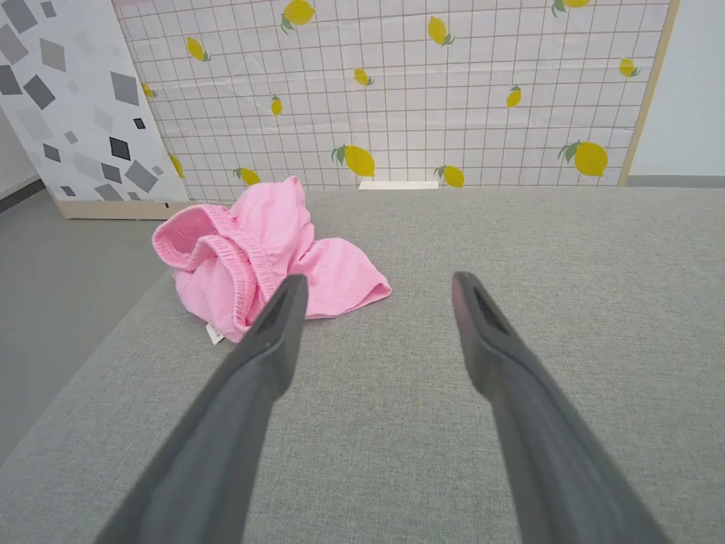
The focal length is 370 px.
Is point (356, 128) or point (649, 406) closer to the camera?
point (649, 406)

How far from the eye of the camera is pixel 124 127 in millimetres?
1061

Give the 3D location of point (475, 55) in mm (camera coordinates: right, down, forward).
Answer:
(254, -490, 807)

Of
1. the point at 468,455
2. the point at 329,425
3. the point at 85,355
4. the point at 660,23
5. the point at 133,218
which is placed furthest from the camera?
the point at 133,218

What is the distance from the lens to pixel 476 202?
0.46 meters

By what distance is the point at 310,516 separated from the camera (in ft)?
0.70

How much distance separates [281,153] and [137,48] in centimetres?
44.2

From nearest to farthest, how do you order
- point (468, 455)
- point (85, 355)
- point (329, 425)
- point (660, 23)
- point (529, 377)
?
point (529, 377) → point (468, 455) → point (329, 425) → point (660, 23) → point (85, 355)

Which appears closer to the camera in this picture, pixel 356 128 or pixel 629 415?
pixel 629 415

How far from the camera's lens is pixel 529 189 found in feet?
1.56

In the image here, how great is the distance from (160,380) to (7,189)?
1852 millimetres

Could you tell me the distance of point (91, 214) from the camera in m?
1.32

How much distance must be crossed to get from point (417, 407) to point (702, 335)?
217 mm

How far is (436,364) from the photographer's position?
0.888ft

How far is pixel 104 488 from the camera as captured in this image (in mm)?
240

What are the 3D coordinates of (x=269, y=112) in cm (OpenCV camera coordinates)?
(-24.8, -42.6, 96.6)

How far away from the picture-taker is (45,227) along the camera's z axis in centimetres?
136.0

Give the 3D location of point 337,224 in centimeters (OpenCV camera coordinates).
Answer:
(-3.1, -5.9, 44.1)

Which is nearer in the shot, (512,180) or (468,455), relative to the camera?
(468,455)

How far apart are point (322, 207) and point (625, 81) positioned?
0.78 metres

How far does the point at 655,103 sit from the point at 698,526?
3.800 ft

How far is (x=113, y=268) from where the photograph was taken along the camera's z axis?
1098 millimetres

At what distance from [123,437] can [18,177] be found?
74.97 inches
